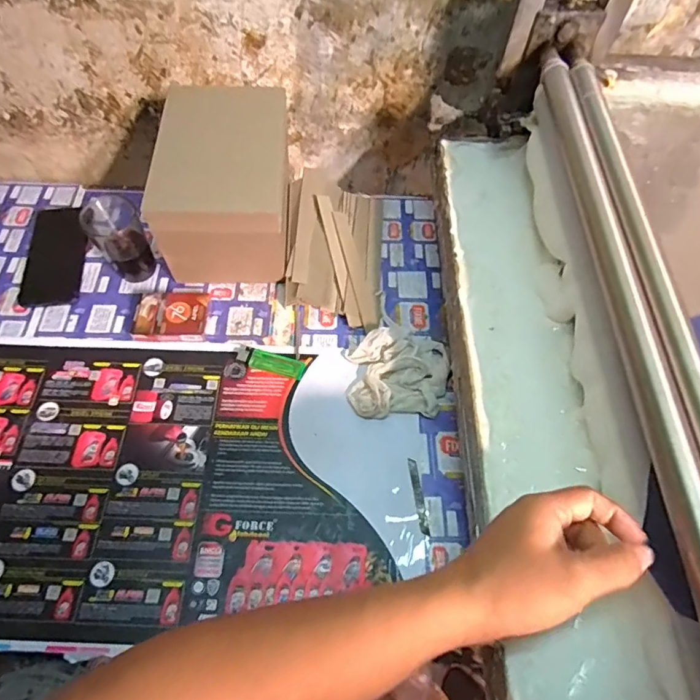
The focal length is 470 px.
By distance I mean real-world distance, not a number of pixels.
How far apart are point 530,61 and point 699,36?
292mm

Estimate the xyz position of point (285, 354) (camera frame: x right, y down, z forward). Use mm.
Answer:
(-80, 6, 583)

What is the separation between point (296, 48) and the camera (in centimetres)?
64.9

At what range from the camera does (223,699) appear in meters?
0.247

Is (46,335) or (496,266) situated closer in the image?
(496,266)

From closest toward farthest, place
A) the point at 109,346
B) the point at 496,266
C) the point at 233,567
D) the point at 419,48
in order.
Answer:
the point at 233,567 < the point at 496,266 < the point at 109,346 < the point at 419,48

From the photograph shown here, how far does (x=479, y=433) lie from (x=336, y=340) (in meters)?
0.234

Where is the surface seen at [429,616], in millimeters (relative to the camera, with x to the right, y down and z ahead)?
(45, 152, 266)

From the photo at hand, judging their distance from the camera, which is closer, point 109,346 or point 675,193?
point 675,193

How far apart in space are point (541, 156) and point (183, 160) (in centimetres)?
41.1

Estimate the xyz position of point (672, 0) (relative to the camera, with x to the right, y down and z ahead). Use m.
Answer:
(0.406, -0.440, 0.621)

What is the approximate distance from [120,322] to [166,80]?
1.154ft

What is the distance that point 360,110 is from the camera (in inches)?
28.62

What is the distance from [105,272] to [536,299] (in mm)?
549

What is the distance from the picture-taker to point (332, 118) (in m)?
0.735

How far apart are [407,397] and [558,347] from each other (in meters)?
0.167

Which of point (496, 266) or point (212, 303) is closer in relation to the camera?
point (496, 266)

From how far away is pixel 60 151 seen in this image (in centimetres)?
76.4

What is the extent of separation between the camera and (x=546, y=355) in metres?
0.475

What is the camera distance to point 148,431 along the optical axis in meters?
0.528

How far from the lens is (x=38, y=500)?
48.8cm

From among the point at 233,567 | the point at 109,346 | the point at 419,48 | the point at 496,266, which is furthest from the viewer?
the point at 419,48

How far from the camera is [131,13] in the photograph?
0.605 meters
